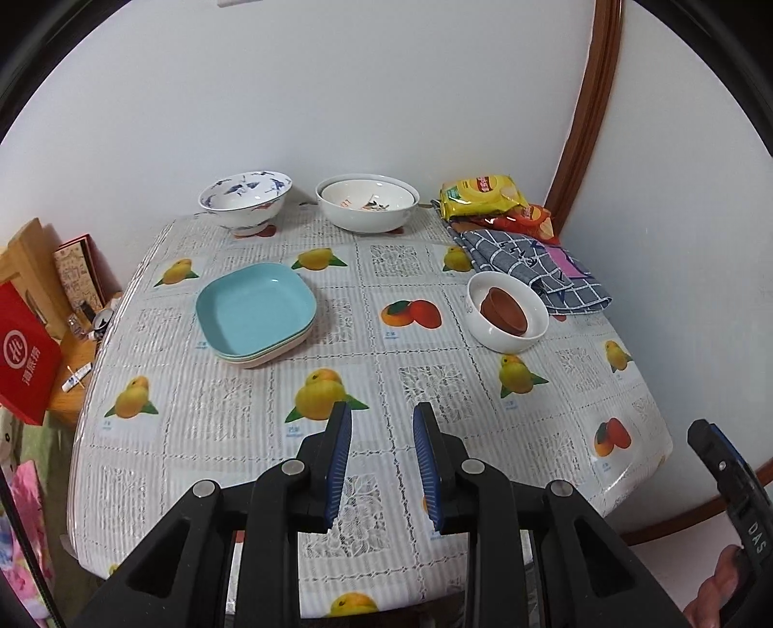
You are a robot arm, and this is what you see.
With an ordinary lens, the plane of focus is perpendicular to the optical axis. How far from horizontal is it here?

~44°

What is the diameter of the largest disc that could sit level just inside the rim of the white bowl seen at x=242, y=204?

~16.6 centimetres

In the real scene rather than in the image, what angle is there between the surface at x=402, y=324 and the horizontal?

~0°

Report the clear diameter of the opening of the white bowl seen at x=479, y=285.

~11.5 centimetres

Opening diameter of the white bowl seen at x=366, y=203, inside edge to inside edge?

~18.5 centimetres

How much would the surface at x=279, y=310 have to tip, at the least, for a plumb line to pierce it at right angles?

~6°

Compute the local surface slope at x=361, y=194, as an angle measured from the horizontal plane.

~51°

